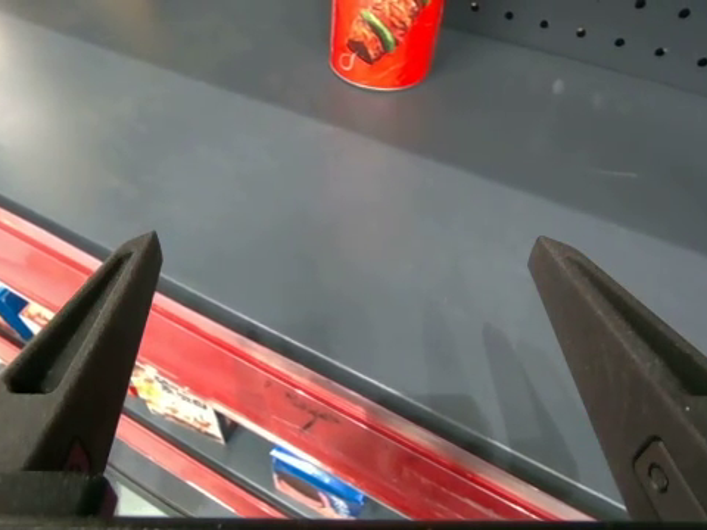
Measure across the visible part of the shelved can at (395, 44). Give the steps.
Real size ~ 6.7 cm
Edges: (330, 44), (435, 44)
Size in pixels = 435 - 330 = 105 px
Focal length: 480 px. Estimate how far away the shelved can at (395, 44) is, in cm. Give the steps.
Distance from the camera = focal length * real size / size in pixels = 480 * 6.7 / 105 = 30.6 cm
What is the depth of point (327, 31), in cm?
35.7
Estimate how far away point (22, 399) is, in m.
0.074
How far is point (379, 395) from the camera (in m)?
0.196
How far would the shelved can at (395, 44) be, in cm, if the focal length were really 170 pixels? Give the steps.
Distance from the camera = focal length * real size / size in pixels = 170 * 6.7 / 105 = 10.8 cm
